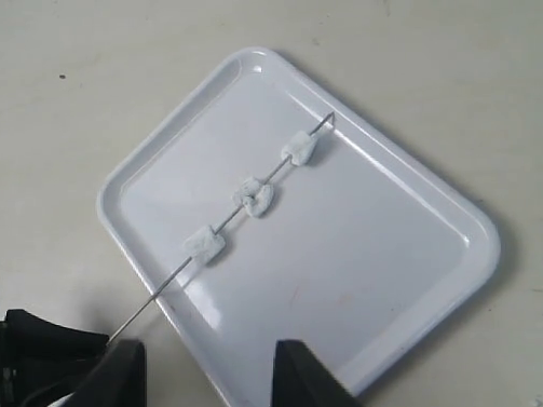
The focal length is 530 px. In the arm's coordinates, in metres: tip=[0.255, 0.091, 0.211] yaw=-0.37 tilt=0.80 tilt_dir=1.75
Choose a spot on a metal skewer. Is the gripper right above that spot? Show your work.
Metal skewer: at (266, 180)
Spot straight below the gripper: (386, 397)
Gap right in the image ≈ -0.074 m
Gap up in the image ≈ 0.153 m
Image right, in the arm's axes = (cos(yaw), sin(yaw)) = (cos(-0.37), sin(-0.37)) = (0.932, -0.362)
Image up, in the arm's axes = (-sin(yaw), cos(yaw)) = (0.362, 0.932)
Move = gap right × image right + gap up × image up = -0.074 × (0.932, -0.362) + 0.153 × (0.362, 0.932) = (-0.014, 0.169) m
New position = tip + move = (0.255, 0.091) + (-0.014, 0.169) = (0.241, 0.260) m
Distance to move = √((-0.014)² + 0.169²) = 0.170 m
Lined up (within 0.02 m)? 0.170 ≥ 0.02, so no
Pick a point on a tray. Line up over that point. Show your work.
Tray: at (369, 248)
Spot straight below the gripper: (386, 397)
Gap right in the image ≈ -0.003 m
Gap up in the image ≈ 0.091 m
Image right, in the arm's axes = (cos(yaw), sin(yaw)) = (cos(-0.37), sin(-0.37)) = (0.932, -0.362)
Image up, in the arm's axes = (-sin(yaw), cos(yaw)) = (0.362, 0.932)
Move = gap right × image right + gap up × image up = -0.003 × (0.932, -0.362) + 0.091 × (0.362, 0.932) = (0.030, 0.086) m
New position = tip + move = (0.255, 0.091) + (0.030, 0.086) = (0.285, 0.177) m
Distance to move = √(0.030² + 0.086²) = 0.091 m
Lined up before moving (within 0.02 m)? 0.091 ≥ 0.02, so no
